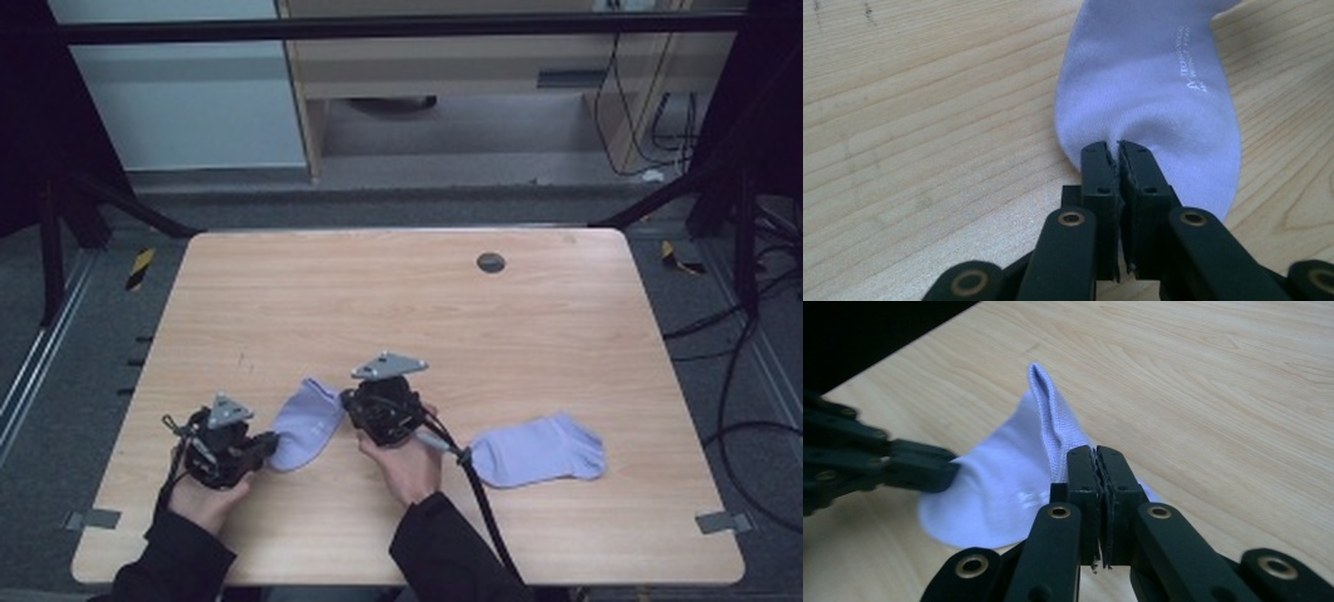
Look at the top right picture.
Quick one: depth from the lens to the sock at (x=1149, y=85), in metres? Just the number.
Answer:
0.118
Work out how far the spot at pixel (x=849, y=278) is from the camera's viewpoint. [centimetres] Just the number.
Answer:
10.4
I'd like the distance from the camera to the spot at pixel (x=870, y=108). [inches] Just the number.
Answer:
5.1
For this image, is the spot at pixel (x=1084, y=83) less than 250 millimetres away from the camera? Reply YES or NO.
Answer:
YES
